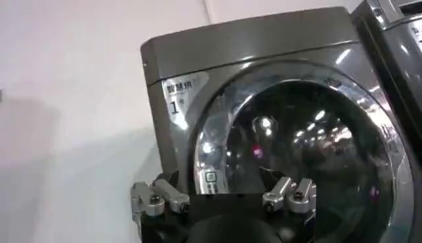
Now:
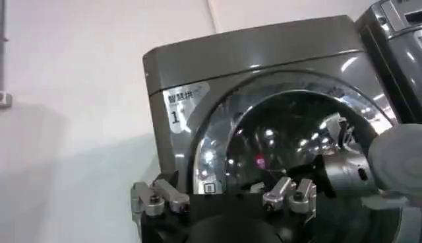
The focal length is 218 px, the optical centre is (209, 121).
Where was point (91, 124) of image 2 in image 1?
[85, 118]
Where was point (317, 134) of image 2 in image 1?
[313, 124]
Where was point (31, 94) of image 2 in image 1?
[23, 88]
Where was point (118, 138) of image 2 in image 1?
[113, 133]
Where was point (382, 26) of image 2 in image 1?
[377, 17]
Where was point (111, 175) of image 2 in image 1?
[107, 169]
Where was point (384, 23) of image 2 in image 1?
[379, 14]
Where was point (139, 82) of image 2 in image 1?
[134, 76]
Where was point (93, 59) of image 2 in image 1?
[86, 52]
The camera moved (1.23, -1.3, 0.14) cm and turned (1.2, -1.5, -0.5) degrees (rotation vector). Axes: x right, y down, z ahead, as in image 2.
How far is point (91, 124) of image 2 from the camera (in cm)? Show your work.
In image 1: (85, 118)
Lens distortion: small
Corrected for the turn = (85, 118) rotated by (-1.2, 1.5, 0.5) degrees = (92, 122)
Disparity in y = 122 - 124 = -2 px, too small to triangulate
Estimated depth ≈ 131.6 cm
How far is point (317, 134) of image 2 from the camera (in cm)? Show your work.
In image 1: (313, 124)
Lens distortion: small
Corrected for the turn = (313, 124) rotated by (-1.2, 1.5, 0.5) degrees = (320, 130)
Disparity in y = 130 - 134 = -4 px, too small to triangulate
Estimated depth ≈ 58.7 cm
